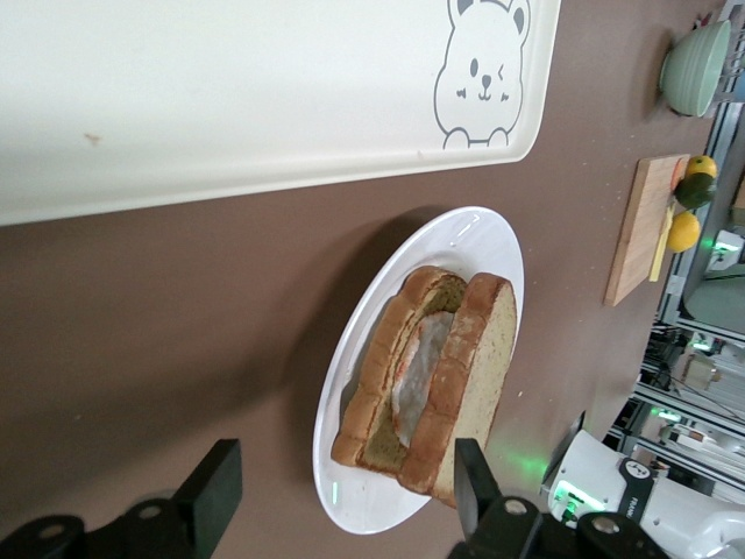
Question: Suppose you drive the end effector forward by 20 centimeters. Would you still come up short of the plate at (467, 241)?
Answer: No.

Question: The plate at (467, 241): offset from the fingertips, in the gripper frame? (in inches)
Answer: right by 2.7, up by 3.1, forward by 5.4

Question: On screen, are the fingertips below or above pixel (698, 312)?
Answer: Below.

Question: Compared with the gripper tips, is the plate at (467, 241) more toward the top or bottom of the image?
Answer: Top.

